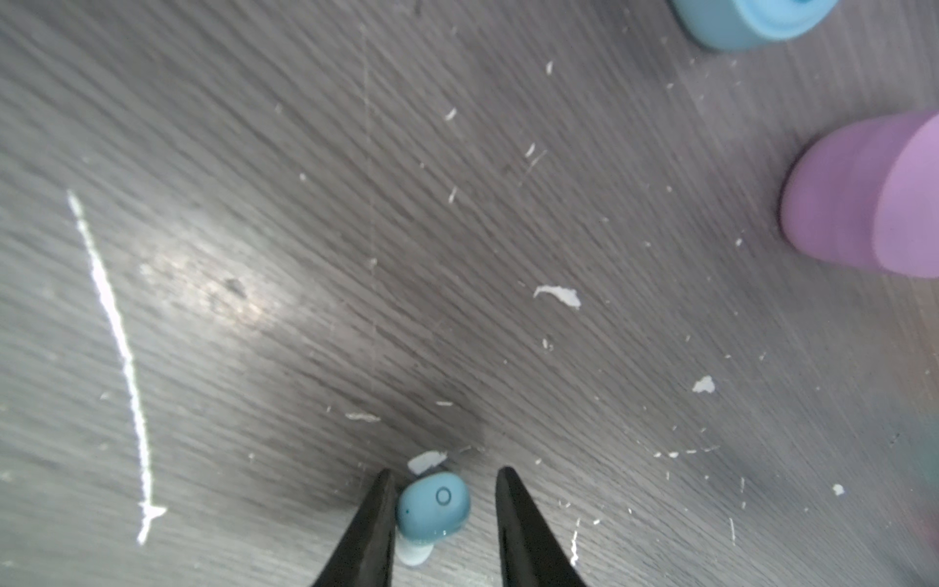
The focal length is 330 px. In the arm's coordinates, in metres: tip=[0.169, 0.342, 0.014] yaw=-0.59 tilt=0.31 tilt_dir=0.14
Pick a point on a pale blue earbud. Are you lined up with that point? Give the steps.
Pale blue earbud: pixel (435, 498)
Going straight down, the gripper lands at: (454, 483)
Offset right in the picture ≈ -0.006 m
Offset up in the picture ≈ 0.001 m
Picture right, in the arm's axes = (cos(yaw), sin(yaw)) = (cos(-0.59), sin(-0.59)) = (0.831, -0.556)
Picture up, in the arm's axes = (-sin(yaw), cos(yaw)) = (0.556, 0.831)
Move = offset right × picture right + offset up × picture up = -0.006 × (0.831, -0.556) + 0.001 × (0.556, 0.831) = (-0.004, 0.004) m
New position = tip + move = (0.169, 0.342) + (-0.004, 0.004) = (0.165, 0.346) m
Length of the move = √((-0.004)² + 0.004²) = 0.006 m
Lined up (within 0.02 m)? 0.006 < 0.02, so yes
